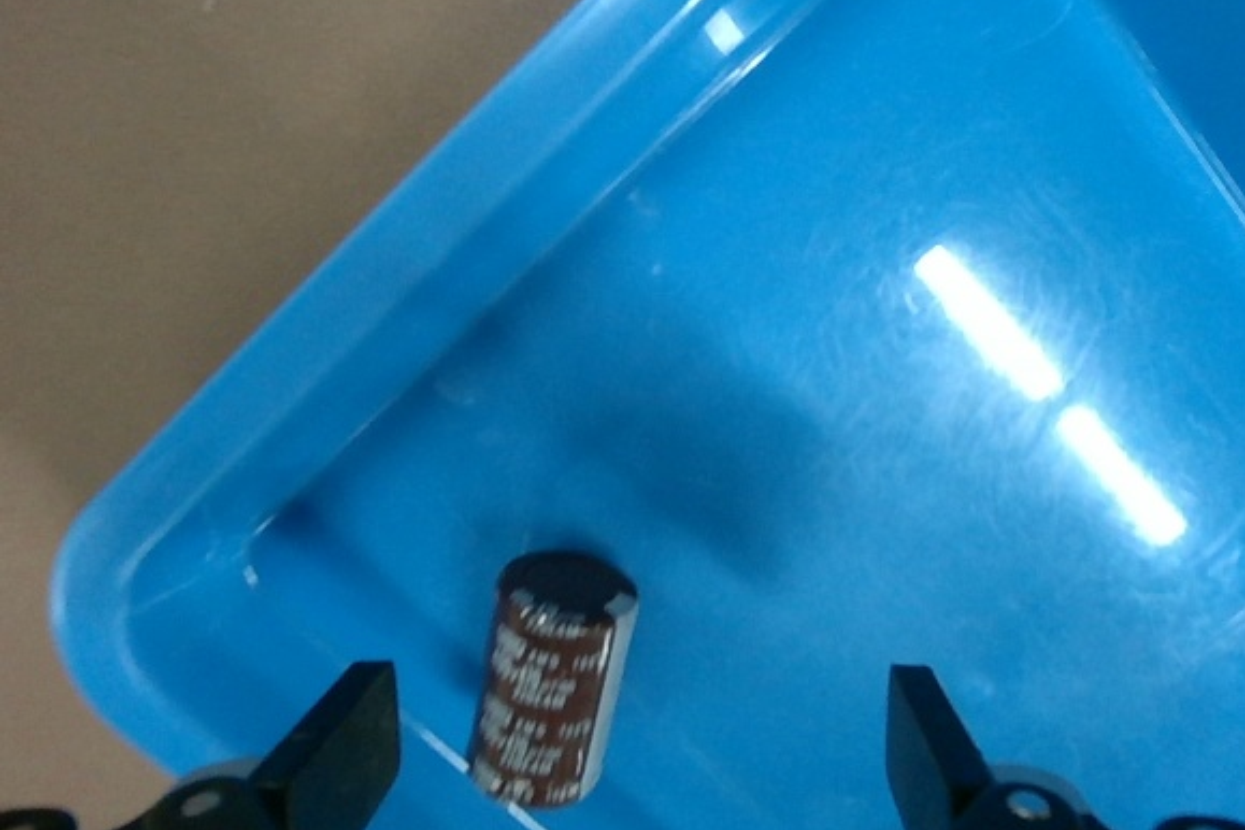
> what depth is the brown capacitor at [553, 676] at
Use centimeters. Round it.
16 centimeters
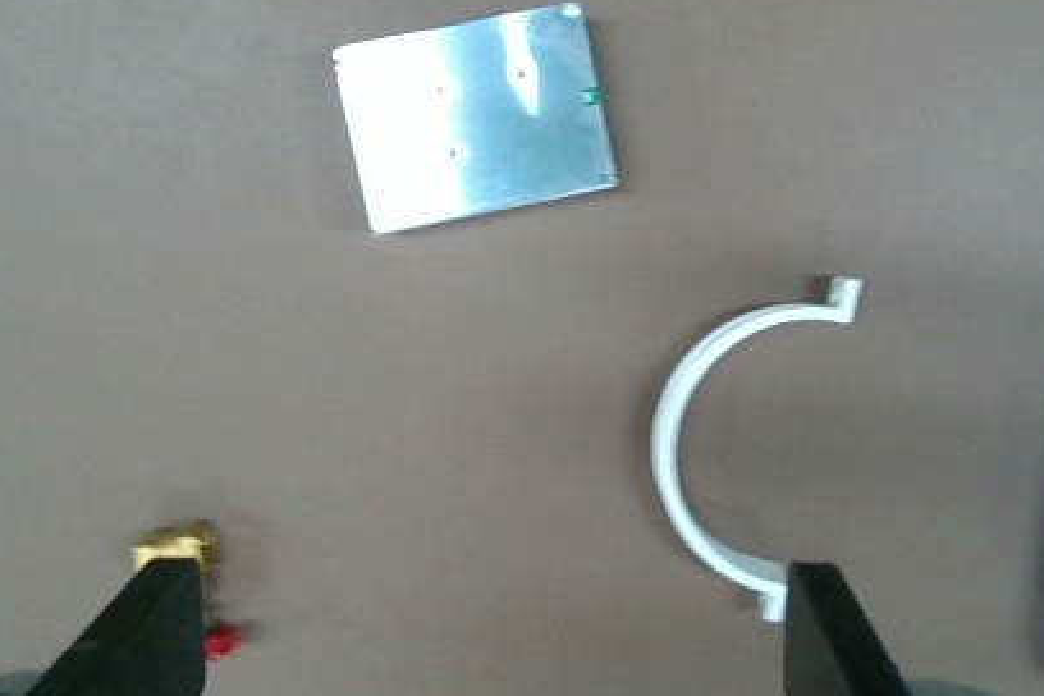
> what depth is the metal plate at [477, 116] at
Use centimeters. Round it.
52 centimeters
